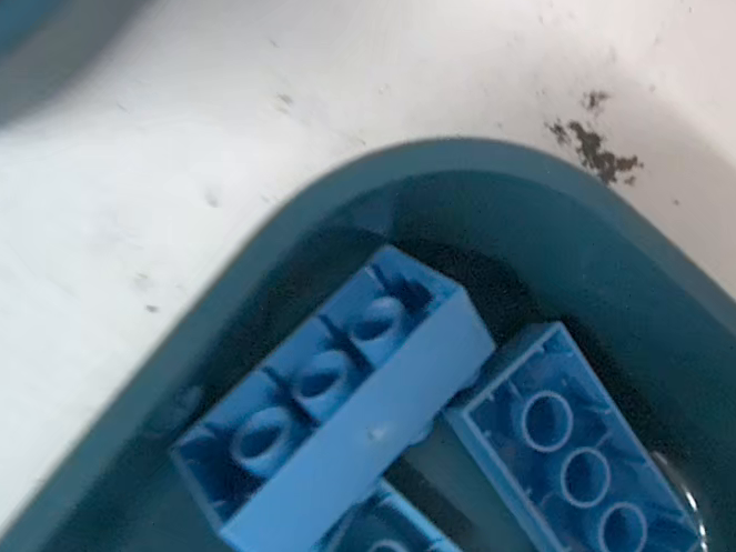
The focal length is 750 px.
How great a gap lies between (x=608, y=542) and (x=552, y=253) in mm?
71

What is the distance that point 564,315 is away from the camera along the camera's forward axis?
7.02 inches

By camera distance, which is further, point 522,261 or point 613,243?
point 522,261

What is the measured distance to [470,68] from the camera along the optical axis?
199 millimetres

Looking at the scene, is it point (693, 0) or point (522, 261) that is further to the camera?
point (693, 0)

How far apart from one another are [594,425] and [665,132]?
86 mm

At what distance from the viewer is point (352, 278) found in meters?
0.178

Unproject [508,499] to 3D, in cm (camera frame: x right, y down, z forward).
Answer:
(3.5, 5.0, 17.9)

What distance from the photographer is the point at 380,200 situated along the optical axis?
13.7cm

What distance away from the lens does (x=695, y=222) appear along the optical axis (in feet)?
0.686

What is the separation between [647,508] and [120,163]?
0.147 m

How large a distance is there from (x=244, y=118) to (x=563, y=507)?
0.117 metres

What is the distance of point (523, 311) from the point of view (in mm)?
187

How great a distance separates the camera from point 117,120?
18.4 cm

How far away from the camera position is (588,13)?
20.7 centimetres

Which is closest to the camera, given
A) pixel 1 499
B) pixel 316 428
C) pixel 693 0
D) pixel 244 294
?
pixel 244 294

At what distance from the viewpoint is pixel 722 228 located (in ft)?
0.693

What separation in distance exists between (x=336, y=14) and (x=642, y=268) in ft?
0.333

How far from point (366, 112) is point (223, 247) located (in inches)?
1.85

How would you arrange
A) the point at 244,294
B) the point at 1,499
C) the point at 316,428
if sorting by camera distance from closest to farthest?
the point at 244,294 < the point at 316,428 < the point at 1,499

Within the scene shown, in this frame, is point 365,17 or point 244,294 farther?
point 365,17

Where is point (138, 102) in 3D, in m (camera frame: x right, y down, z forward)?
(-0.051, -0.038, 0.185)

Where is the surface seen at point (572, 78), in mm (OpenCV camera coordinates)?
(59, -53, 205)
